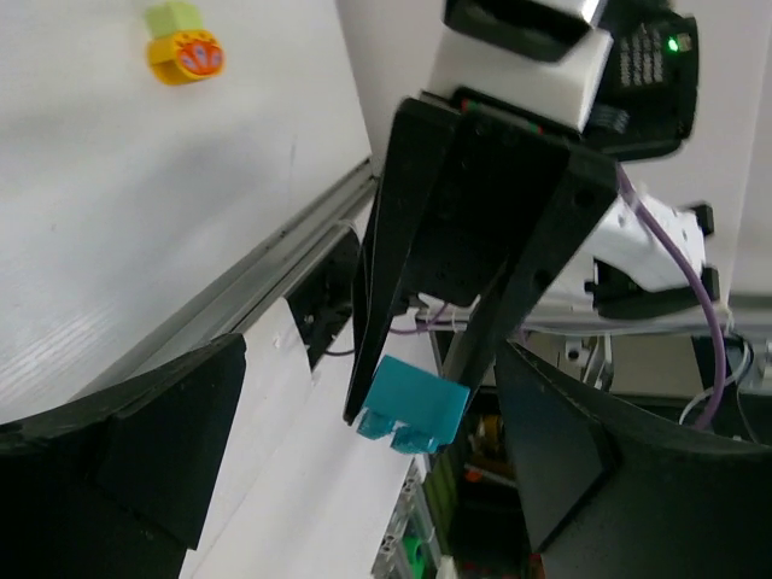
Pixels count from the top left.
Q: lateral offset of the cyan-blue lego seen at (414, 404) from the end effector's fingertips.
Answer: About 1.6 centimetres right, I think.
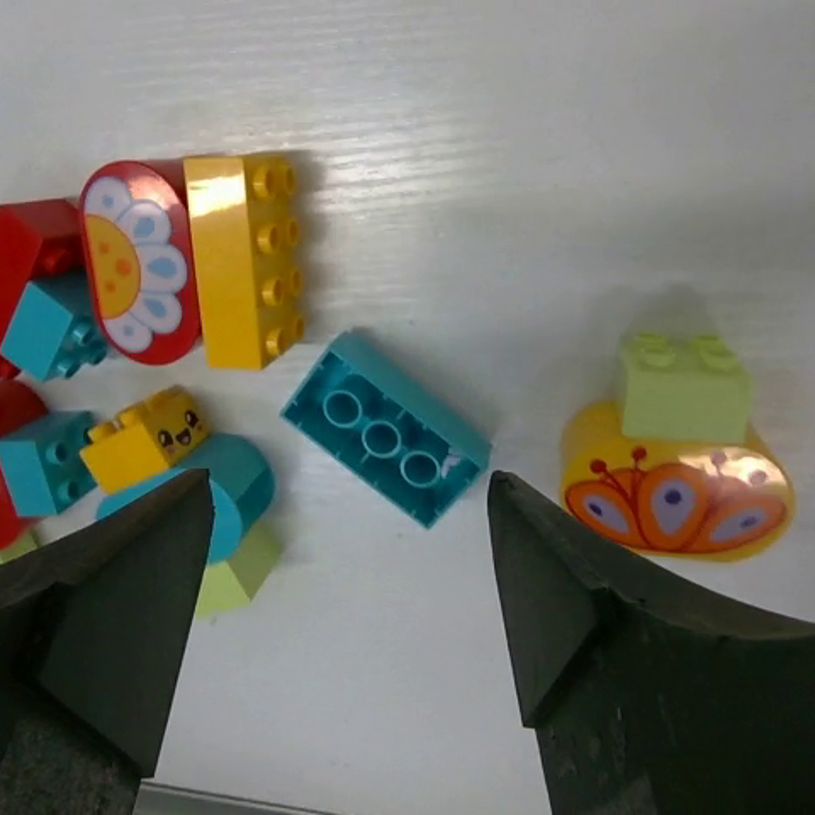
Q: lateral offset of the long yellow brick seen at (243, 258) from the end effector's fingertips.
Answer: About 3.3 centimetres left, I think.
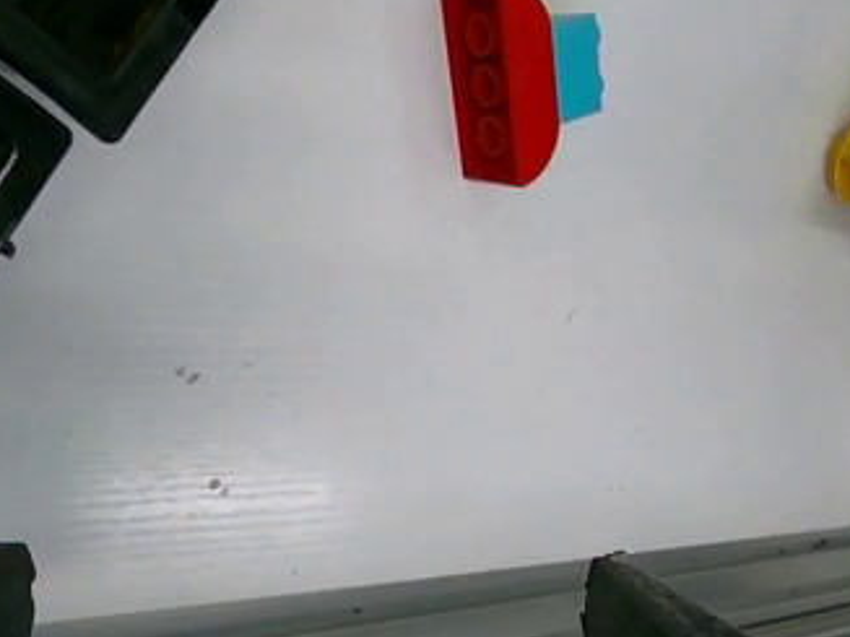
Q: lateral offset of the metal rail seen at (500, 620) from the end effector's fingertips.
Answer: About 7.5 centimetres right, I think.
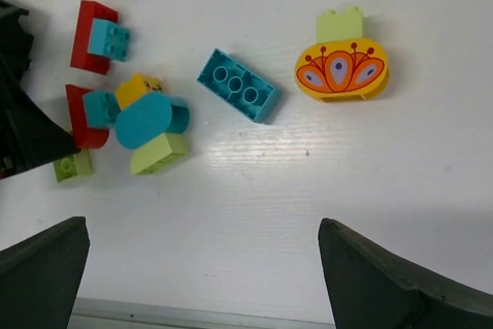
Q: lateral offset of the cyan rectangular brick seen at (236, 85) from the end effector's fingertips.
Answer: About 2.0 centimetres right, I think.
